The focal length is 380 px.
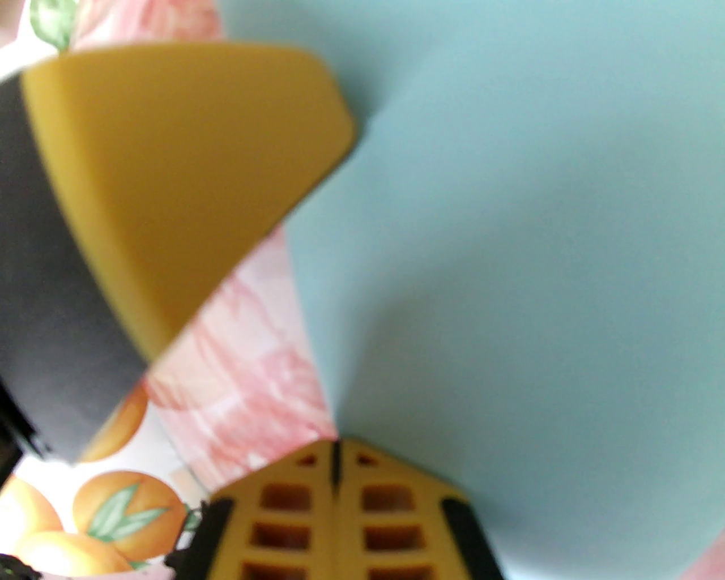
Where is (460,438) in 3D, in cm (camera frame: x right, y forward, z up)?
(2.2, 6.2, -2.9)

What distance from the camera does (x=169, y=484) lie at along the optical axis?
0.638m

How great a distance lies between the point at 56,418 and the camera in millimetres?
37

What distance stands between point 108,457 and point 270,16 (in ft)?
2.540

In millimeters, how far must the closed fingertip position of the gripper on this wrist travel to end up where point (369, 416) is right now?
21

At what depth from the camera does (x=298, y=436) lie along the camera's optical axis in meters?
0.116

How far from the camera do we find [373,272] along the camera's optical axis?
64 millimetres

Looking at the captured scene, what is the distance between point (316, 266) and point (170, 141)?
1.77 inches

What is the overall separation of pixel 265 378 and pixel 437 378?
0.228 feet

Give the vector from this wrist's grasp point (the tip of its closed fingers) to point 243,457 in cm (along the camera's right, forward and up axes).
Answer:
(-5.7, 9.9, -5.2)

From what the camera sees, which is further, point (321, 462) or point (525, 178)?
point (321, 462)

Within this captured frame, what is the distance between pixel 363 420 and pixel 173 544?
0.880 meters

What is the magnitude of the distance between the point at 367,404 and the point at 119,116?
7.1 cm

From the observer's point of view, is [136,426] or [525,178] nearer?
[525,178]

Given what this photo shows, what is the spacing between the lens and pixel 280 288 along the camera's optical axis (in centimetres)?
8.8

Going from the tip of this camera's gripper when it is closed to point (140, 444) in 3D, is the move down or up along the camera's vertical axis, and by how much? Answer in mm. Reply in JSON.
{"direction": "down", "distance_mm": 278}

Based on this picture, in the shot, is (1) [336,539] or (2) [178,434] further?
(2) [178,434]

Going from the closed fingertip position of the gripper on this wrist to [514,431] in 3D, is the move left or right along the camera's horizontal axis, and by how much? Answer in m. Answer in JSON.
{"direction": "right", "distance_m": 0.025}

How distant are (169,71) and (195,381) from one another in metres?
0.198

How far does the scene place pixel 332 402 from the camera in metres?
0.090

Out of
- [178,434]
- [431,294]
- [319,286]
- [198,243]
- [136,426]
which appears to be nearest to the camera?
[198,243]

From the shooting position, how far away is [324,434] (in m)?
0.100

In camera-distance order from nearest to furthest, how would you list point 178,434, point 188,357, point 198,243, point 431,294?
point 198,243 → point 431,294 → point 188,357 → point 178,434

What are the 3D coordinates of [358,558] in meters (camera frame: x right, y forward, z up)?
(0.003, 0.046, -0.044)

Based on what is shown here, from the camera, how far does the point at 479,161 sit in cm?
4.3

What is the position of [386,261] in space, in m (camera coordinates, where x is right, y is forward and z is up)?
(0.007, 0.061, 0.003)

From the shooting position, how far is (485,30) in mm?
35
